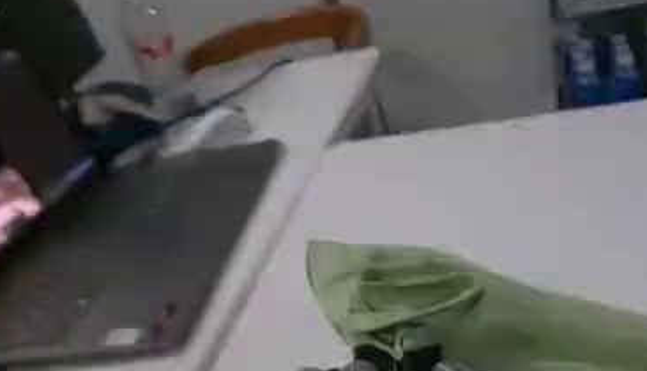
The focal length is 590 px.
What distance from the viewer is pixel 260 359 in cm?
39.6

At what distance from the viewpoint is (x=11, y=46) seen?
2.310ft

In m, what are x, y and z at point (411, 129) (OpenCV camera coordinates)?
(0.313, -0.197, 2.072)

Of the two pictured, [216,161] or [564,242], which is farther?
[216,161]

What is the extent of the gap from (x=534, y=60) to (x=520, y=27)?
11.9 centimetres

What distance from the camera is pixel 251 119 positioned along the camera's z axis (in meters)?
0.859

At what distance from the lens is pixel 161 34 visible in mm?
868

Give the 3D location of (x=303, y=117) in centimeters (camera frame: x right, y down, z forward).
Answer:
(-2.7, -9.2, 80.0)

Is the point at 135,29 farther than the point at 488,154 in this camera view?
Yes

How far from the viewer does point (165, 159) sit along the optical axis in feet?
2.524

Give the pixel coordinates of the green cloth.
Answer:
[388, 299]

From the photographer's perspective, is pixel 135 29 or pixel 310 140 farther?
pixel 135 29

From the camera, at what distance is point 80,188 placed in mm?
732

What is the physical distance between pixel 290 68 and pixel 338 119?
1.034 ft

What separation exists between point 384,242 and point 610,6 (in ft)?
3.227

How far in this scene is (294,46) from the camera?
5.896 ft

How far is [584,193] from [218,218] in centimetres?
33.8

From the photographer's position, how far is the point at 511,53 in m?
1.834
